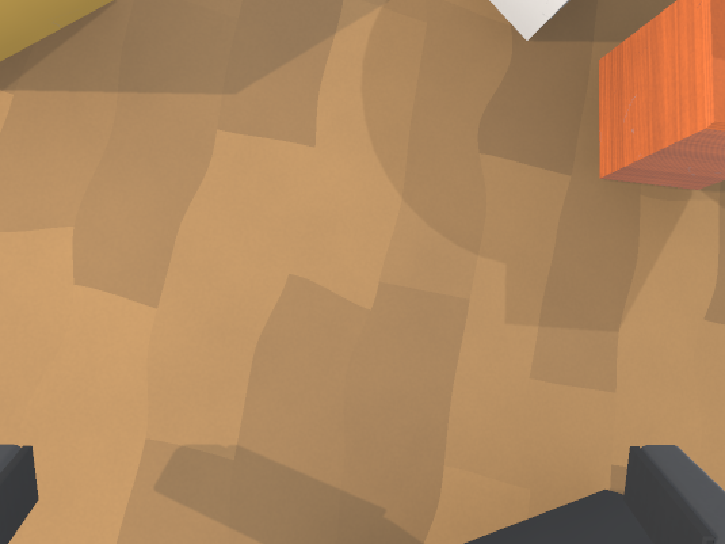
From the viewpoint of this shot, is pixel (205, 137) under 3.9 inches away? Answer: no
Give me the range from the camera to pixel (25, 375). Use a full sentence. Answer: Along the camera's viewing axis, pixel (25, 375) is 5.8 inches out.
4 inches — is pixel (685, 201) closer than that to the camera? Answer: no
Compute the depth of pixel (432, 221) in camera coordinates. Use a full sentence. Answer: The picture puts pixel (432, 221) at a depth of 6.9 inches.
